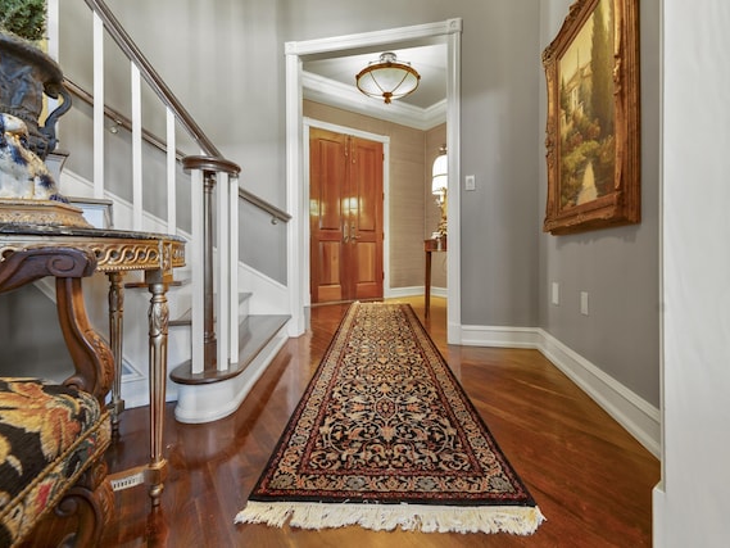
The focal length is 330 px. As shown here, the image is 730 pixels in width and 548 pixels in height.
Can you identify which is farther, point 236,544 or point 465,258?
point 465,258

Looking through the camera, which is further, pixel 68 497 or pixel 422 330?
pixel 422 330

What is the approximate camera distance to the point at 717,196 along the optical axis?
1.90 ft

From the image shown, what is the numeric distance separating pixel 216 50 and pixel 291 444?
2807 mm

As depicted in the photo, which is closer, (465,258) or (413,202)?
(465,258)

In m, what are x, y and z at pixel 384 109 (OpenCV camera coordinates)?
(0.27, -2.32, 4.73)

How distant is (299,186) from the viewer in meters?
2.63

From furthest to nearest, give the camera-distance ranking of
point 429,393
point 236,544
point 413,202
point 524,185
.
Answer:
point 413,202
point 524,185
point 429,393
point 236,544

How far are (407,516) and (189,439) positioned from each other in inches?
31.2

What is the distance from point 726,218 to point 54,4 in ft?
8.19

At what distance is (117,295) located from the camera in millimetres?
1143

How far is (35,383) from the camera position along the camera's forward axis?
0.55 meters

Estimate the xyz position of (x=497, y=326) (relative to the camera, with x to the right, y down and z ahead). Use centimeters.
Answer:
(93, 37, 238)

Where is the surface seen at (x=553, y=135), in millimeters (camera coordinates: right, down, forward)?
(1088, -801, 1947)

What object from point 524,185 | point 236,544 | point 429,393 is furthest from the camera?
point 524,185

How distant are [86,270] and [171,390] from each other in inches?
42.4

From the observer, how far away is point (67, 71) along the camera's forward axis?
81.6 inches

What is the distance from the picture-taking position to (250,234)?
260 centimetres

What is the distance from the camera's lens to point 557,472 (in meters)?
0.97

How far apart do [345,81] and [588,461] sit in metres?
4.47

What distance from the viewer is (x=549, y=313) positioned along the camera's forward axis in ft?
6.89

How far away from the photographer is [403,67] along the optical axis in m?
3.16

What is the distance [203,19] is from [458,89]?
1.96 meters
